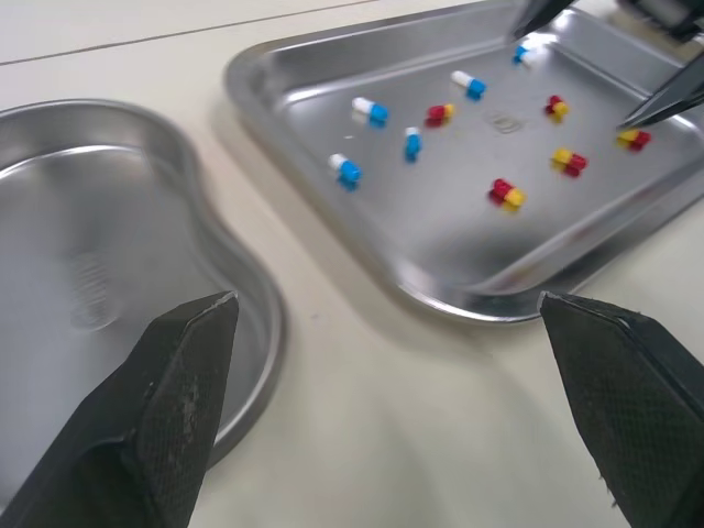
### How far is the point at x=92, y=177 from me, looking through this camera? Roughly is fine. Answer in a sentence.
By my estimate, the point at x=92, y=177 is 20 cm from the camera.

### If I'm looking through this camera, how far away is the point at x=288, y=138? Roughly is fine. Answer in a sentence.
The image puts the point at x=288, y=138 at a depth of 20 cm.

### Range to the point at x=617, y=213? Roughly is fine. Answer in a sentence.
Relative to the camera, the point at x=617, y=213 sits at a depth of 23 cm.

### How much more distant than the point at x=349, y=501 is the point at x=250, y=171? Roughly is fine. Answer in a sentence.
Along the optical axis, the point at x=250, y=171 is offset behind the point at x=349, y=501 by 8 cm.

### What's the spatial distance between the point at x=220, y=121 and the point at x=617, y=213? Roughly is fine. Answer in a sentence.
Between the point at x=220, y=121 and the point at x=617, y=213, the distance is 22 cm.

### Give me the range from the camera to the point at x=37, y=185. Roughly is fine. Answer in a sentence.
The point at x=37, y=185 lies at roughly 19 cm from the camera.

